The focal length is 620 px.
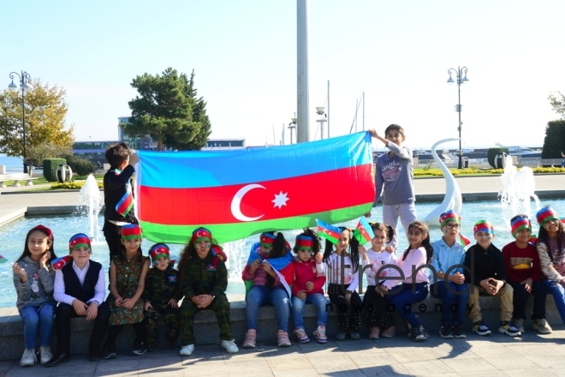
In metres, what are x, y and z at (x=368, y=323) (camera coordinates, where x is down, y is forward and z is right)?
(1.24, 5.64, 0.79)

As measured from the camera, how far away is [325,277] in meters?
5.80

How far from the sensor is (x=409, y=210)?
6.45 meters

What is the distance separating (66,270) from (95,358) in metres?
0.79

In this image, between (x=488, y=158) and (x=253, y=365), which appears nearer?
(x=253, y=365)

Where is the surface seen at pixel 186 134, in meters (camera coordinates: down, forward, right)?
(-5.25, 59.34, -9.29)

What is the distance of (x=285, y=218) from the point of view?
6.25 meters

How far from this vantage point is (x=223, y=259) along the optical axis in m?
5.62

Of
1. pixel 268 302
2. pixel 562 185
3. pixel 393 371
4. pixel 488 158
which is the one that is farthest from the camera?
pixel 488 158

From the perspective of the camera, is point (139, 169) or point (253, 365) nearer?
point (253, 365)

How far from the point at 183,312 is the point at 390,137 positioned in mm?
2780

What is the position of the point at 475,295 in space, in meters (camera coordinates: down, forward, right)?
(0.99, 5.71, 1.79)

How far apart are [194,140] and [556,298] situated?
60.5 meters

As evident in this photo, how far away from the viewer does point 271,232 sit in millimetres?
5969

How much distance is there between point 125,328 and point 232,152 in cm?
207

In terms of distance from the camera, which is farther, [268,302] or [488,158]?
[488,158]

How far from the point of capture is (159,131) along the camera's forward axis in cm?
5841

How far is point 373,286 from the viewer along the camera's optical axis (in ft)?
18.7

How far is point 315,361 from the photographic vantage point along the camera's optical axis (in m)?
5.00

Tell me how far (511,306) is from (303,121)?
347 centimetres

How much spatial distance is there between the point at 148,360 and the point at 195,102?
6399 cm

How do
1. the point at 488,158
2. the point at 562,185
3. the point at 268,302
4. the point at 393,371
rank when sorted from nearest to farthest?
1. the point at 393,371
2. the point at 268,302
3. the point at 562,185
4. the point at 488,158

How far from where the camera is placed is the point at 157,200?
6.12 m
